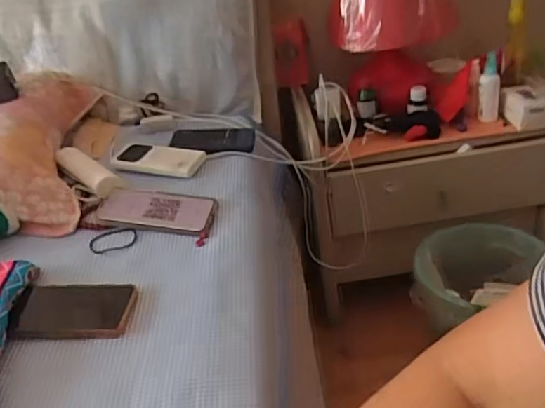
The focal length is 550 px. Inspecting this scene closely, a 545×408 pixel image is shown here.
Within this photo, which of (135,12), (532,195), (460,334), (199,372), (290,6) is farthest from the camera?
(290,6)

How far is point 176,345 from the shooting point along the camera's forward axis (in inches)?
23.69

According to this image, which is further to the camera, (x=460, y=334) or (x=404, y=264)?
(x=404, y=264)

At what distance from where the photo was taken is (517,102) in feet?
3.507

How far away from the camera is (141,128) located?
1.027 m

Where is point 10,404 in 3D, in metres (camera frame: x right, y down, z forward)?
(-0.257, 0.197, 0.545)

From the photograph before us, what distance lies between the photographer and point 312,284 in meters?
1.171

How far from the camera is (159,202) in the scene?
0.808 metres

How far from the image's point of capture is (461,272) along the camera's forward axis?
1.119 metres

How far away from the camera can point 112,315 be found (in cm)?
65.3

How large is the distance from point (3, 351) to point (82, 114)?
569 millimetres

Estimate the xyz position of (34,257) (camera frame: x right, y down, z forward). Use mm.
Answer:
(-317, 72, 742)

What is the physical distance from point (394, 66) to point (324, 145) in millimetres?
247

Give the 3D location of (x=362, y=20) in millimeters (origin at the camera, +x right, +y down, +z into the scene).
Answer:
(175, -359, 1080)

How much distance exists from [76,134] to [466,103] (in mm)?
769

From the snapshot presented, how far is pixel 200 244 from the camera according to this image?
0.751 m

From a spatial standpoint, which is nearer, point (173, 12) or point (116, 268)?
point (116, 268)

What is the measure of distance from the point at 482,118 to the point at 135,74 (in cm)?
69.6

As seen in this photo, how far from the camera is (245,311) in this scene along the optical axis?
0.664 meters

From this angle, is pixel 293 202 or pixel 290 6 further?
pixel 290 6

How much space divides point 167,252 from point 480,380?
1.532 ft

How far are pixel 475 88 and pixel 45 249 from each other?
2.797 feet

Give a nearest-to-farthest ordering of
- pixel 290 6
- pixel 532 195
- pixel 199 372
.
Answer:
pixel 199 372
pixel 532 195
pixel 290 6
